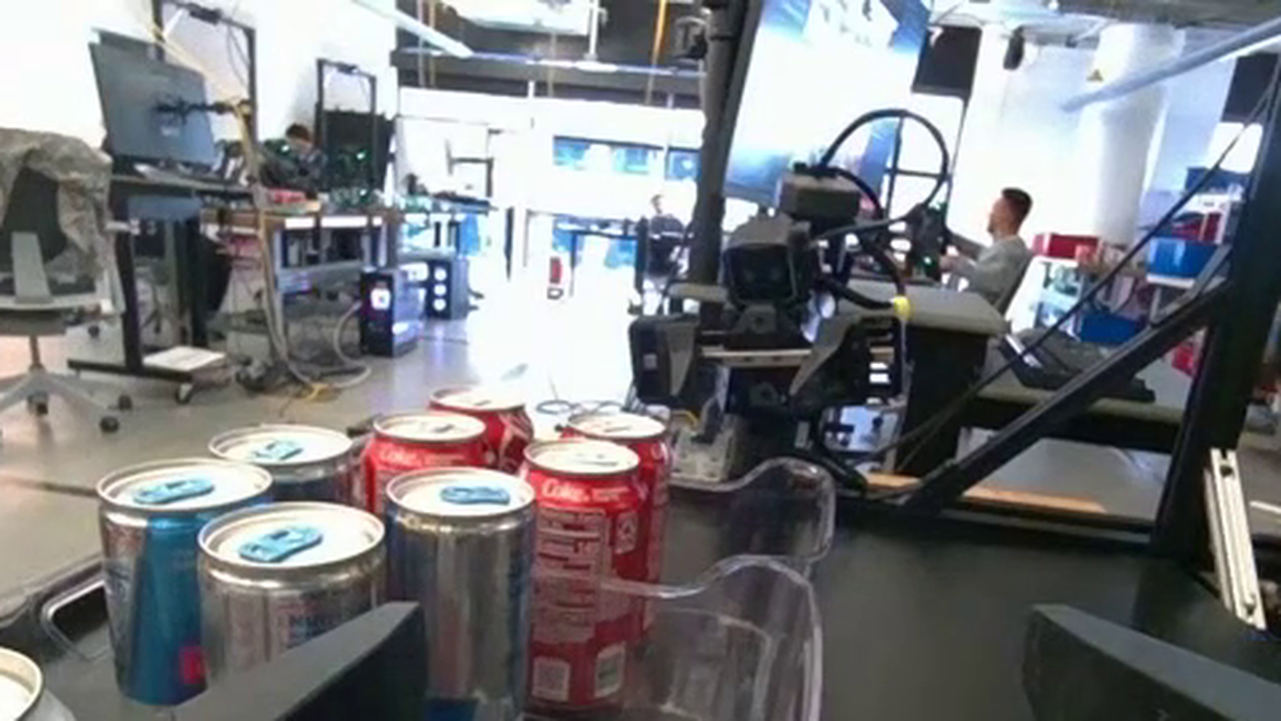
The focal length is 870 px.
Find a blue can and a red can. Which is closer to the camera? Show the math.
Blue can: pixel (305, 455), depth ≈ 34.1 cm
Red can: pixel (580, 471), depth ≈ 39.7 cm
Compare the depths: 34.1 < 39.7
Closer to the camera: blue can
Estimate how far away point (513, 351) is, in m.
3.926
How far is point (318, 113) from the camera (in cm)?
382.4
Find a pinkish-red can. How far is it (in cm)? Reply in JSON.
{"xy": [489, 404], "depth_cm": 48.1}
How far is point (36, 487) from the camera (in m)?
2.564
